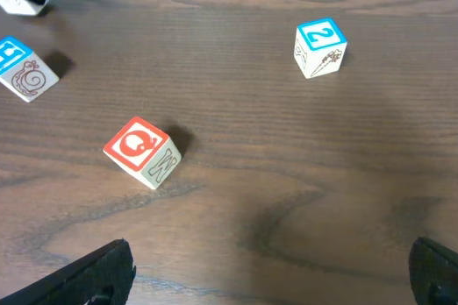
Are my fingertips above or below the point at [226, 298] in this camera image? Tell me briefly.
The fingertips appear above the point at [226, 298] in the camera image.
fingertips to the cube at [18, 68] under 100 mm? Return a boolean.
False
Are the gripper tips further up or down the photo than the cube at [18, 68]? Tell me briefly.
In the photo, the gripper tips appear further down.
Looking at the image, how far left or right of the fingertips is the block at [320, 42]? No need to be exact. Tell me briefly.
Roughly 39 mm to the right.
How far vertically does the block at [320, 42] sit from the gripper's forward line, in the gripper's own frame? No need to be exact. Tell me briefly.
Looks like 61 mm up.
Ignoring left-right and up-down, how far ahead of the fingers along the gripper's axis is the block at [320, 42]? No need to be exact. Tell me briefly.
152 mm forward.
